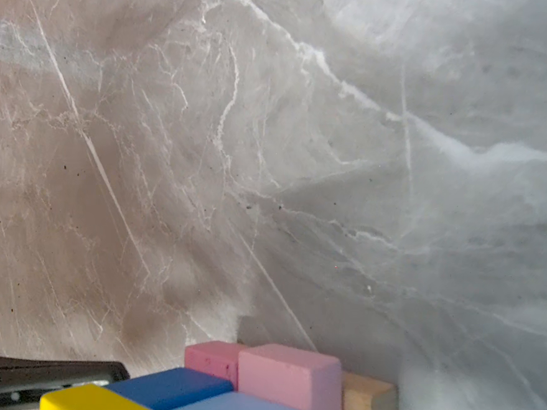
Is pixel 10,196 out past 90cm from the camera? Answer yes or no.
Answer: no
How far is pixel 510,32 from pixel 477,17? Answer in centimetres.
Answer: approx. 1.0cm
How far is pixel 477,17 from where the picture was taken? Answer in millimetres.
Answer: approx. 111mm
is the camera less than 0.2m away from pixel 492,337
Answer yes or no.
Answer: yes
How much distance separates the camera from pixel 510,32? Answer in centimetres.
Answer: approx. 10.5cm
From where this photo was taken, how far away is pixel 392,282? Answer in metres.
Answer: approx. 0.123m
